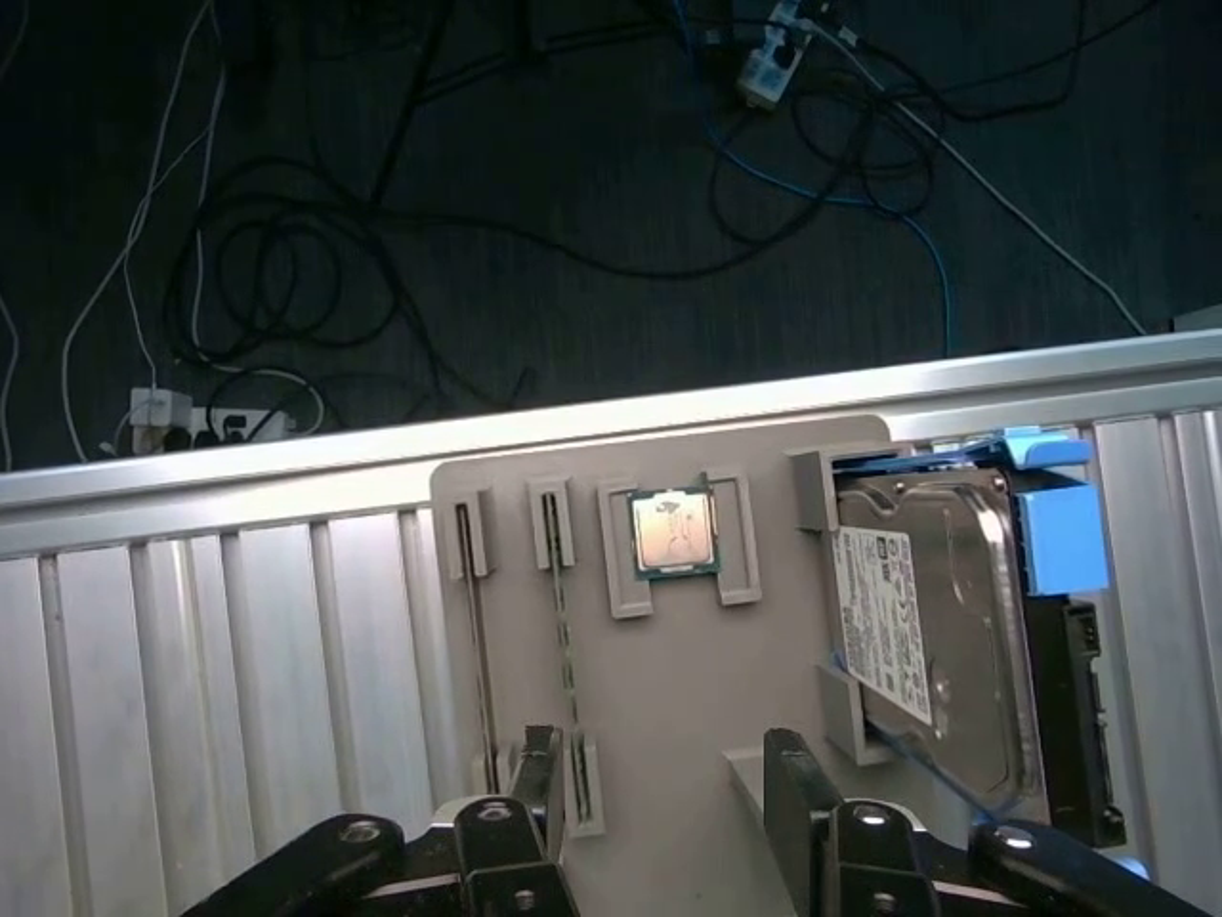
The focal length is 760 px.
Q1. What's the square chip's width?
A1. approx. 35mm

